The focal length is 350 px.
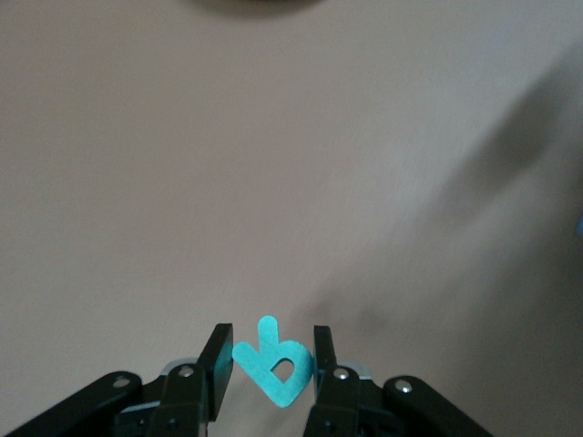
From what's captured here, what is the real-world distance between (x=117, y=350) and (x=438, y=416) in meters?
0.207

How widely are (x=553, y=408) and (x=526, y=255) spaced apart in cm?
8.6

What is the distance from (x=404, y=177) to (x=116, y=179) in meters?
0.212

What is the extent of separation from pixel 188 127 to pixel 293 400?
8.28 inches

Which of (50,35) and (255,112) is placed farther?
(50,35)

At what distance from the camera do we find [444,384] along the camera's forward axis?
8.05 inches

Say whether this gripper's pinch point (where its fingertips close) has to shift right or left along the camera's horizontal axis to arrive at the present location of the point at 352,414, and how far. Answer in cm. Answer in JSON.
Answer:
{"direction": "right", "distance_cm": 2.5}

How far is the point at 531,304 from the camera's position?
0.694 ft

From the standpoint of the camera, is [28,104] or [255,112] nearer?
[255,112]

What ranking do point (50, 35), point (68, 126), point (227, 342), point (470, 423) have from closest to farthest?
point (470, 423) → point (227, 342) → point (68, 126) → point (50, 35)

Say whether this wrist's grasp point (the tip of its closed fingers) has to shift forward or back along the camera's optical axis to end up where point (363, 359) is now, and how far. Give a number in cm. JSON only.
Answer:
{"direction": "forward", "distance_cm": 4.8}

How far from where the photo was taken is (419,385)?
4.29 inches

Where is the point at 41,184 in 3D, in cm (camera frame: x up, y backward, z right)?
(2.9, -27.1, -19.6)

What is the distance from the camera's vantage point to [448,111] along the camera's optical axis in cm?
25.3

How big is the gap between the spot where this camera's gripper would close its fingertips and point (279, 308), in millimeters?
62

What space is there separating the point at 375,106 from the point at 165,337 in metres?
0.217

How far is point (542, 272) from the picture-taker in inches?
8.49

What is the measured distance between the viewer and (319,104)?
0.265 metres

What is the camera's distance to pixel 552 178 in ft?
0.758

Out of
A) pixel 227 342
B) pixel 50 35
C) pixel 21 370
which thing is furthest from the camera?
pixel 50 35

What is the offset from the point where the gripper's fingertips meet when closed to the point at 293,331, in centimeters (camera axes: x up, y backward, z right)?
(-0.6, -5.7, 1.0)

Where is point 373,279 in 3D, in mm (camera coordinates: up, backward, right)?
(-36, -225, 51)

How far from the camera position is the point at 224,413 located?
21.2cm

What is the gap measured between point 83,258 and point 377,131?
0.229 meters

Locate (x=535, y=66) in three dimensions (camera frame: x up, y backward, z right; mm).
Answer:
(114, -256, 176)

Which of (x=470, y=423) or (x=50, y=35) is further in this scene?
(x=50, y=35)

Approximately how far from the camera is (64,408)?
9.6cm
